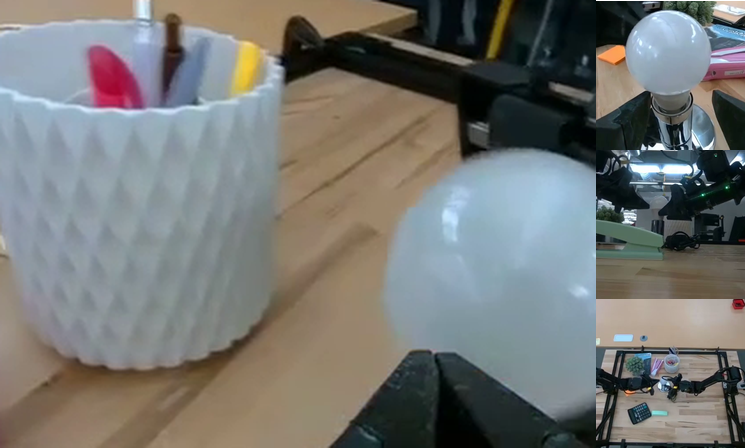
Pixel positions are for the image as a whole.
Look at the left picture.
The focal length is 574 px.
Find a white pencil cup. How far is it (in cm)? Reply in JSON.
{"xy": [121, 183], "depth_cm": 19.6}
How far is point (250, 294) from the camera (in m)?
0.26
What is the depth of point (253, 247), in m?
0.25
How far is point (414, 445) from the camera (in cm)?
6.7
